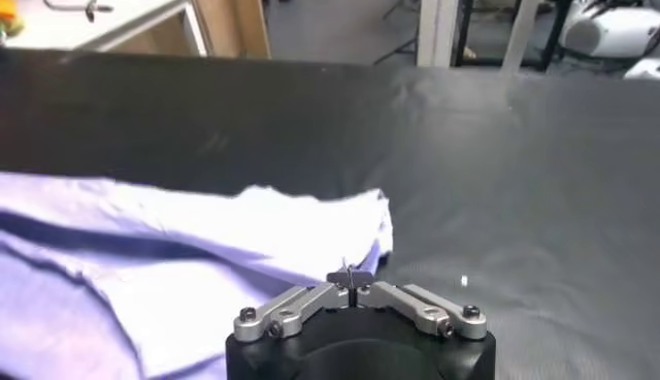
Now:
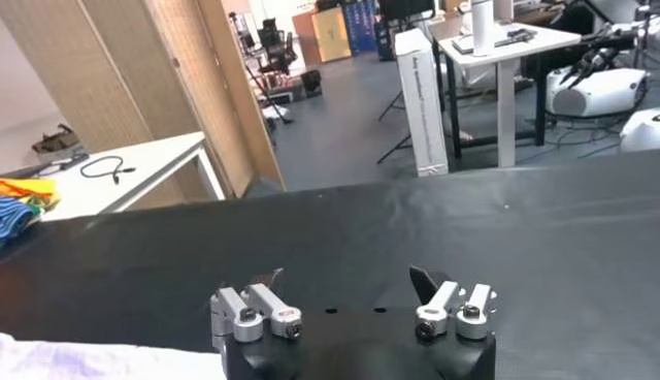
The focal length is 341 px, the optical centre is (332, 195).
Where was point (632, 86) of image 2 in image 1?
[650, 31]
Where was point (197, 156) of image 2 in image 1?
[184, 11]
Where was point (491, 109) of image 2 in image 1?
[502, 29]
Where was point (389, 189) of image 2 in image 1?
[396, 74]
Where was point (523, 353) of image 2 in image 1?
[498, 227]
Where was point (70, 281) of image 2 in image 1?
[49, 111]
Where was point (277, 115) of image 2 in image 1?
out of view
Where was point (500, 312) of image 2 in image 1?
[485, 194]
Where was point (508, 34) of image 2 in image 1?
out of view
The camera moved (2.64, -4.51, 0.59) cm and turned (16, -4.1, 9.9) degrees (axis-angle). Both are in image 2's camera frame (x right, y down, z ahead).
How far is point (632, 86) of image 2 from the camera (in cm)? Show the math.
Same point in image 1: (650, 31)
Lens distortion: small
Without the rotation = (650, 31) rotated by (-16, 4.1, -9.9) degrees = (635, 80)
Disparity in y = 80 - 86 = -6 px, too small to triangulate
Estimated depth ≈ 214.4 cm
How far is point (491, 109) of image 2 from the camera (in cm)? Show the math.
Same point in image 1: (502, 29)
Lens distortion: small
Without the rotation = (502, 29) rotated by (-16, 4.1, -9.9) degrees = (493, 105)
Disparity in y = 105 - 109 = -4 px, too small to triangulate
Estimated depth ≈ 289.0 cm
